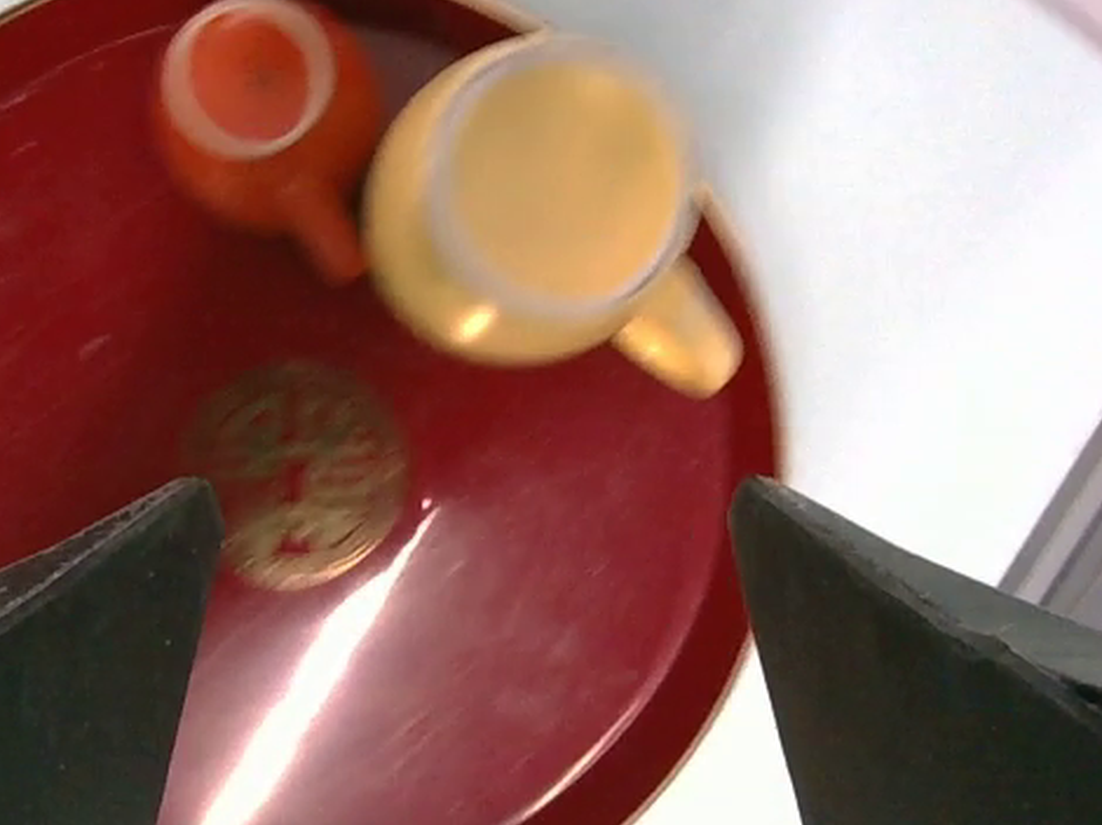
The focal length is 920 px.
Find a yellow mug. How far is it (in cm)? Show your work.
Location: (533, 183)
Endpoints: (539, 361), (591, 40)
Span in the image = sqrt((591 - 539)^2 + (361 - 40)^2) = 325 px
Real span: about 6.9 cm
Depth = focal length * real span / span in the image = 920 * 6.9 / 325 = 19.5 cm
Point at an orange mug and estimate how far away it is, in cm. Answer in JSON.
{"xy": [268, 94], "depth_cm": 22.4}
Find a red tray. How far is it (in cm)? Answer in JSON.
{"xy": [477, 624], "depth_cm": 29.8}
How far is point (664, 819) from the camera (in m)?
0.312
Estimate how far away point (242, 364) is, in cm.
28.3
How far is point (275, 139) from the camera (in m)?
0.225
